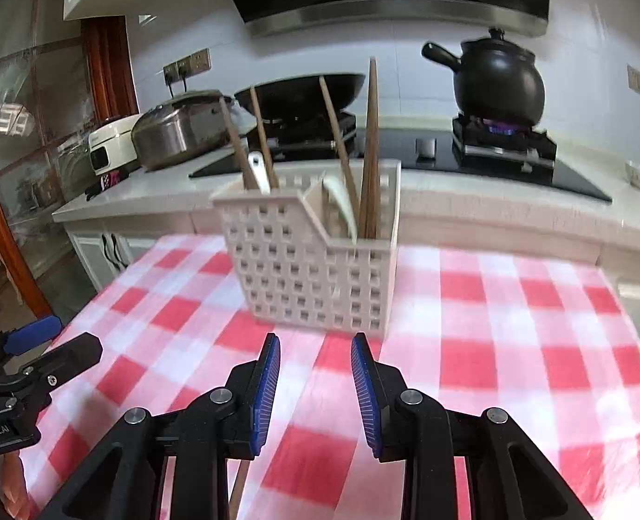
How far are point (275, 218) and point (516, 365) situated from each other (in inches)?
9.88

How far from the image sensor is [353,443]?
178 mm

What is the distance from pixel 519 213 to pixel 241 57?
999mm

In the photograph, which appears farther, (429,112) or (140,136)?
(429,112)

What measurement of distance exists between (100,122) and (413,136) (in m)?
1.347

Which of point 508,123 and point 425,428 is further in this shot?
point 508,123

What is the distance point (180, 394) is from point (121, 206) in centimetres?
51.5

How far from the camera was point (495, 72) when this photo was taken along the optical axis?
374 mm

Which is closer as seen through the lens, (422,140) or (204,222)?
(422,140)

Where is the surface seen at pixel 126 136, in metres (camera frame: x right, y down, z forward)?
(-0.723, -0.478, 0.827)

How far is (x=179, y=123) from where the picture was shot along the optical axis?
67.0 centimetres

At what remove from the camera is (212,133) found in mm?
791

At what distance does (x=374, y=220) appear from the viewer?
233mm

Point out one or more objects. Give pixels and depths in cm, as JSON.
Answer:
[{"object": "white basket", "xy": [308, 273], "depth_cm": 23.7}]

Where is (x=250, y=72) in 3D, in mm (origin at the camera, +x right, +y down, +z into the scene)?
(-242, -674, 843)

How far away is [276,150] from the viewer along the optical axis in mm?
592

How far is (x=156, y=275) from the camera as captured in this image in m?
0.414

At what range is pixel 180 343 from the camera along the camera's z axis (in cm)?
28.2
